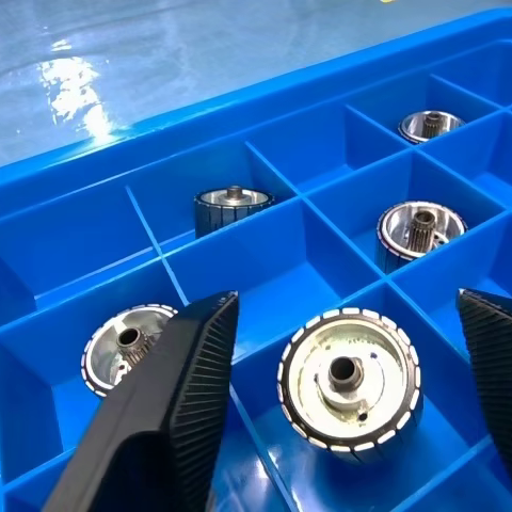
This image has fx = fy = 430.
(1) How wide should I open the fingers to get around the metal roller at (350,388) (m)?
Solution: 0.040 metres.
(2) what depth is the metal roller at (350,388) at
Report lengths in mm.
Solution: 113 millimetres.
